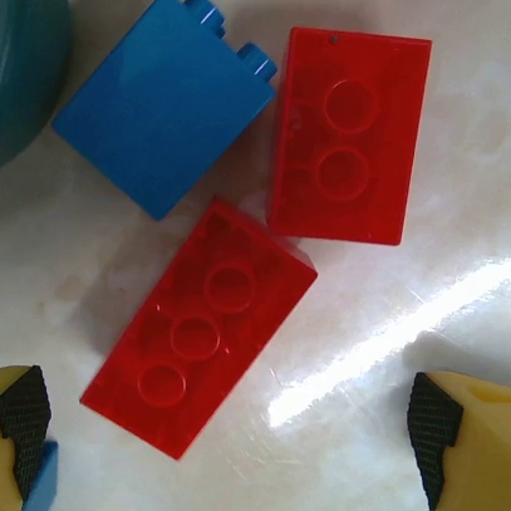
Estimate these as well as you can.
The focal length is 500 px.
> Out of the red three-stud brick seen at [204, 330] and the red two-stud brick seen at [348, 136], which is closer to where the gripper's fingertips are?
red three-stud brick
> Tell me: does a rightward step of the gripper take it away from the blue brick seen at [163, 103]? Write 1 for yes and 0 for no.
1
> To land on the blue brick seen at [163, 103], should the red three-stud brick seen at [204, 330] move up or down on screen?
up
